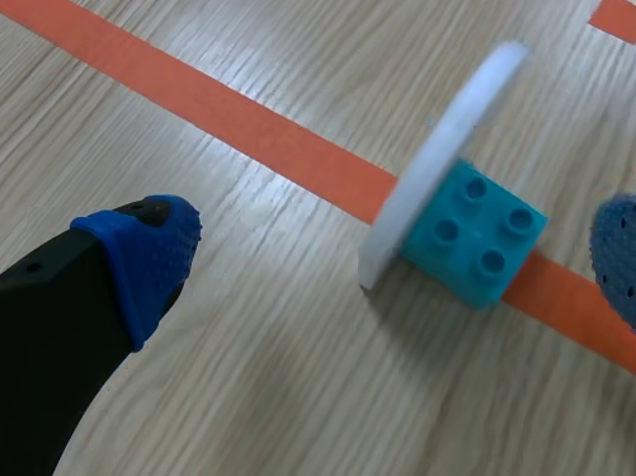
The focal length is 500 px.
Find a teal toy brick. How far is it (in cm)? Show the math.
Pixel: (471, 240)
Opposite edges: (442, 282), (505, 190)
Apparent size = √((505 - 442)² + (282 - 190)²) = 112 px
Real size ≈ 3.4 cm
Distance from the camera = focal length · real size / apparent size = 500 · 3.4 / 112 = 15.2 cm
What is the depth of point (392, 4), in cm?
20.5
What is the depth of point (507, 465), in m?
0.146
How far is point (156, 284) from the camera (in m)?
0.097
